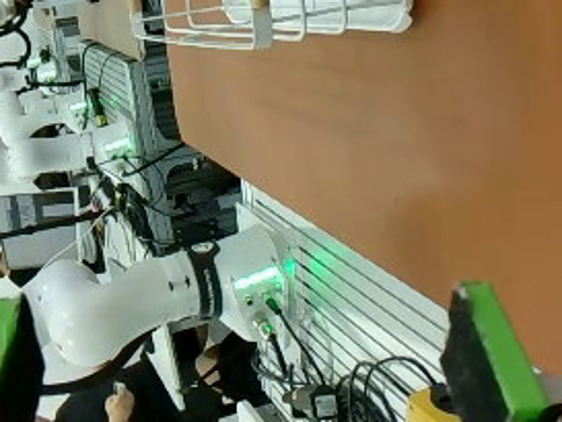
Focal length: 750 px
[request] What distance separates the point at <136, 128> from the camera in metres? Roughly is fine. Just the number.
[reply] 2.3
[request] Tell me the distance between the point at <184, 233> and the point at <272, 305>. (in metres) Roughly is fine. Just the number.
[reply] 1.3
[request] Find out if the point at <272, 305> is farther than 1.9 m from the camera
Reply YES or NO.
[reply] NO
